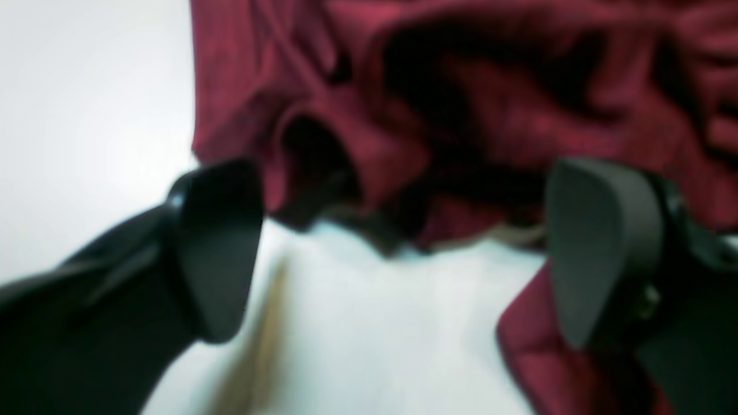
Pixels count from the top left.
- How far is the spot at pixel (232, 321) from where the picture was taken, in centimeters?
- I'd estimate 9.2 centimeters.
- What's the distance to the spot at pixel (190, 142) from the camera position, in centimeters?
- Looks like 14.0 centimeters.
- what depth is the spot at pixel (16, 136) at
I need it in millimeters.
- That's 136 millimeters.
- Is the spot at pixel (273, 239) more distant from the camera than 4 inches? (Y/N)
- Y
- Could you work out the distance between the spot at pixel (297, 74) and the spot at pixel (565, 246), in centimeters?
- It's about 8.6 centimeters.
